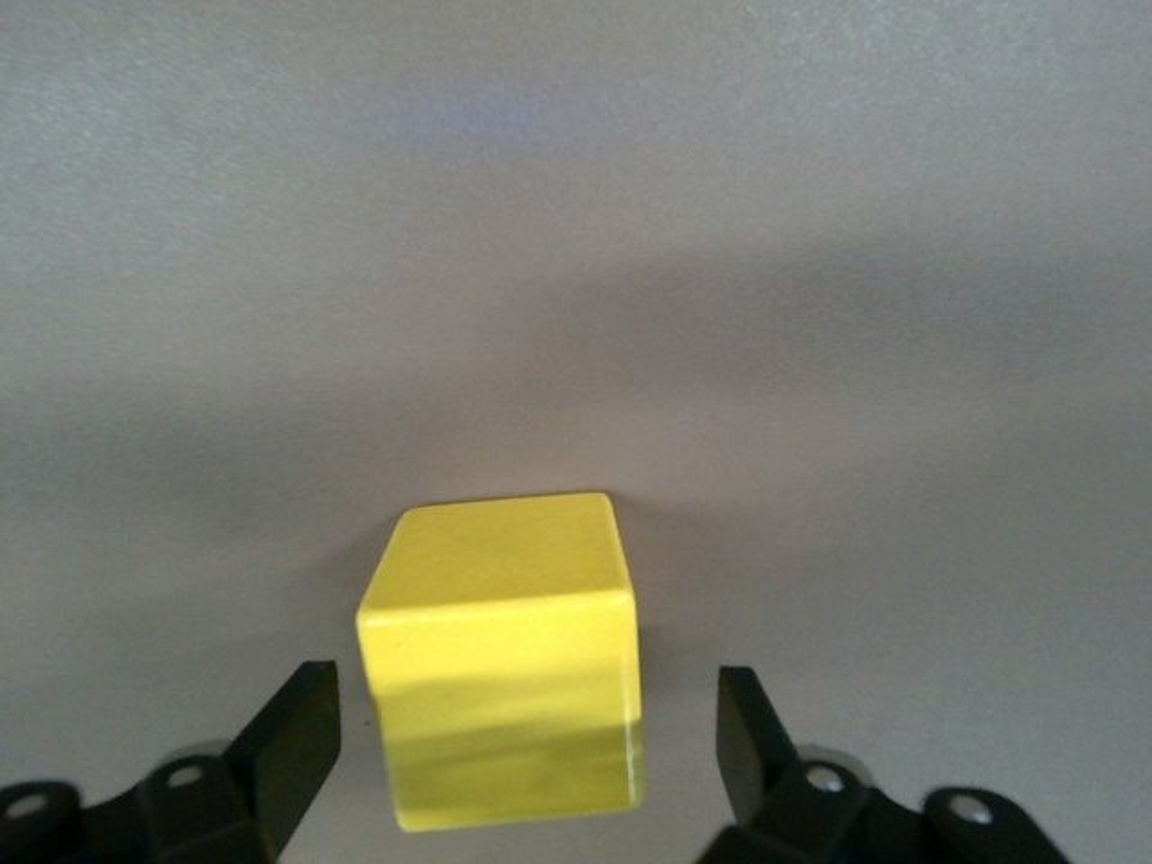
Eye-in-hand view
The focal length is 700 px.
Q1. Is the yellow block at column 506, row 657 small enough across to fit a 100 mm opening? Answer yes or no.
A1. Yes.

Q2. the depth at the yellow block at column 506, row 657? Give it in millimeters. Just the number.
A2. 128

